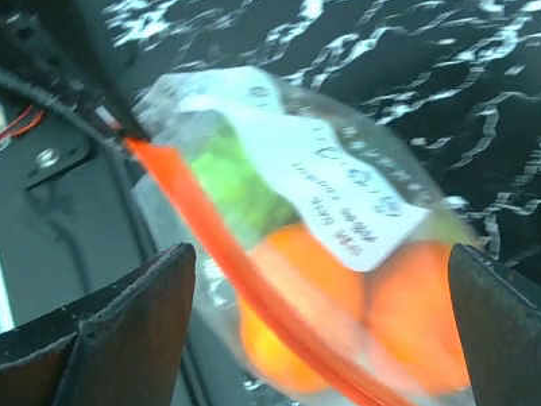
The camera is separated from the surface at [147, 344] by 11.5 cm.
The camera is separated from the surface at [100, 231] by 45.4 cm.
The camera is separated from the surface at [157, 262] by 13.0 cm.
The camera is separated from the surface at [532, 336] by 8.6 cm.
